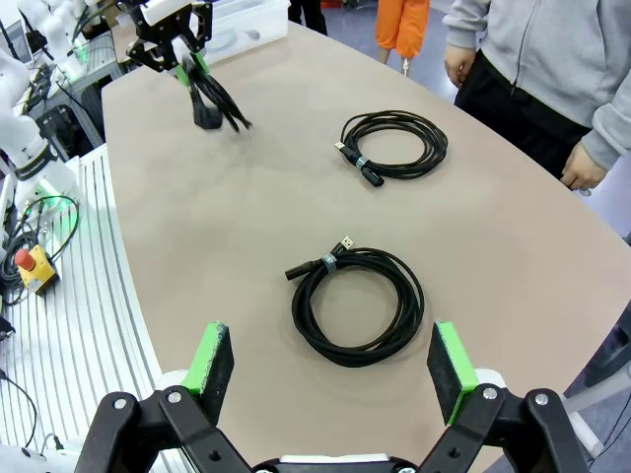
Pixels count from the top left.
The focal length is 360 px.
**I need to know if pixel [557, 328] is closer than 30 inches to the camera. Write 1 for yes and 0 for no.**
1

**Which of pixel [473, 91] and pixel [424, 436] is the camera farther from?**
pixel [473, 91]

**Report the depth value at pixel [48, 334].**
22.0 inches

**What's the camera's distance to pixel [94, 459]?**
2.7 inches

